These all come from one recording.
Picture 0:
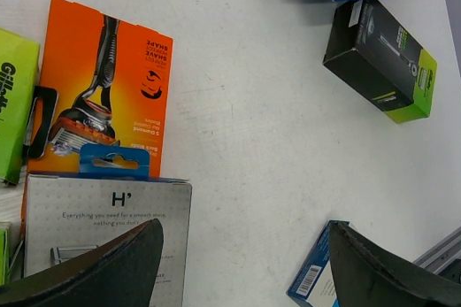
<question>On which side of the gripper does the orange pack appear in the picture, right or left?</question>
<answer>left</answer>
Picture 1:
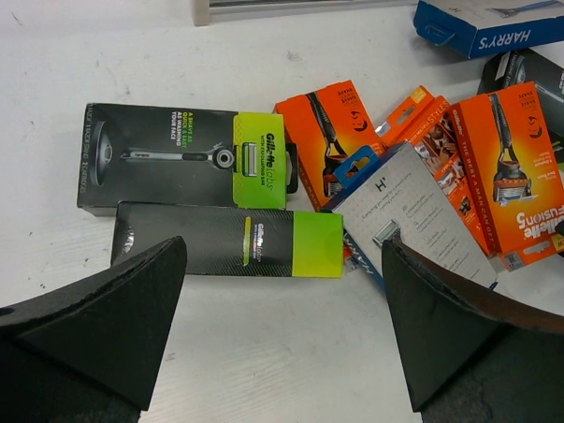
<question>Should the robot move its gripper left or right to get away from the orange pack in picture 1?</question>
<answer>left</answer>
